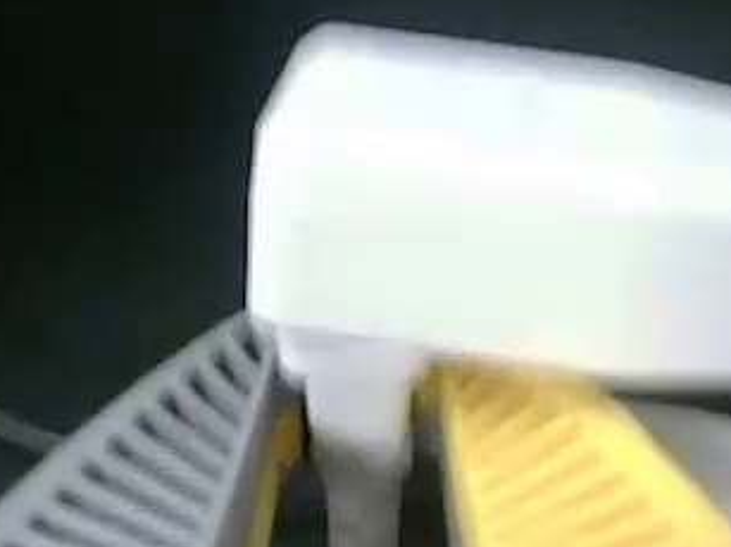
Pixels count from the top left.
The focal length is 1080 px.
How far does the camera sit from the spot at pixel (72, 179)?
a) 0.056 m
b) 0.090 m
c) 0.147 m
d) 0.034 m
c
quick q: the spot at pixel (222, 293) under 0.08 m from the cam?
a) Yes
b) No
b
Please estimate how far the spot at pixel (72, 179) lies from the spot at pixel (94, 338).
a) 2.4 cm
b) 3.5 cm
a
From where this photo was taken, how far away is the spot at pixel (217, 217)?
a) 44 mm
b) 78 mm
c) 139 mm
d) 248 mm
c
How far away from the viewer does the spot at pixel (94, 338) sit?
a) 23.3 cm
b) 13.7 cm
b
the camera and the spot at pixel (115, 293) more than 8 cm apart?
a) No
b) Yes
b
